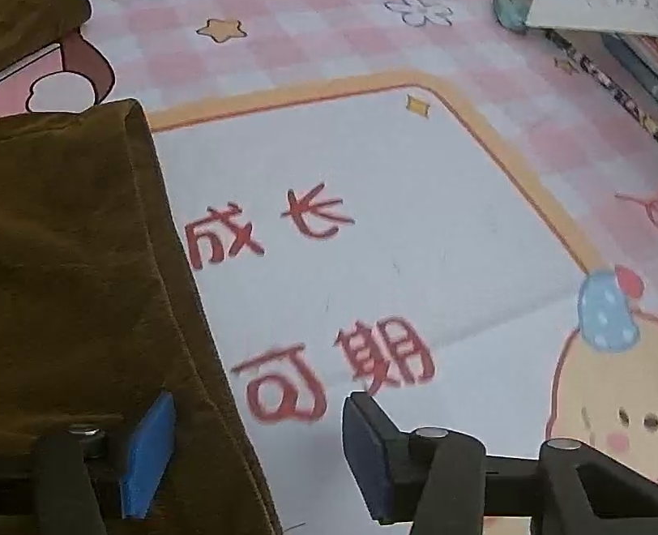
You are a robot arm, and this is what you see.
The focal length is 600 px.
> Tell me the distance from the viewpoint to the bare mat near (399, 224). Measure in cm.
23.3 centimetres
> So how far away from us is the spot at (100, 233) in this picture? Measure in cm.
19.5 centimetres
> The spot at (576, 301) nearer to the lens than the spot at (450, 91)? (yes/no)
Yes
> Could you estimate how far the spot at (574, 121) is from the camera? Measure in cm.
30.4 centimetres
> Which one is farther, camera-wise: the spot at (497, 231) or the spot at (239, 62)?
The spot at (239, 62)
> Depth reading at the spot at (625, 138)? Measure in cm.
30.5 centimetres
> I'd like to know the distance between the bare mat near (399, 224) and the spot at (497, 231). Measure in cm.
4.2 centimetres
